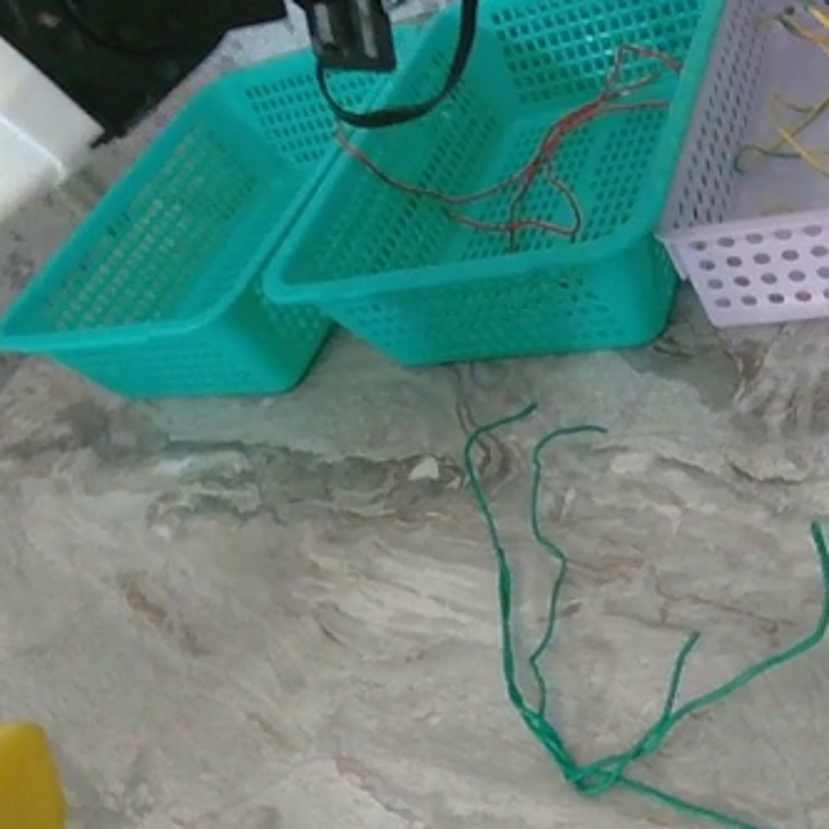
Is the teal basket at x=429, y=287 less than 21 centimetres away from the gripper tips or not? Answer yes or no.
no

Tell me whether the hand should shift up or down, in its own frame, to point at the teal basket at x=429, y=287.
down

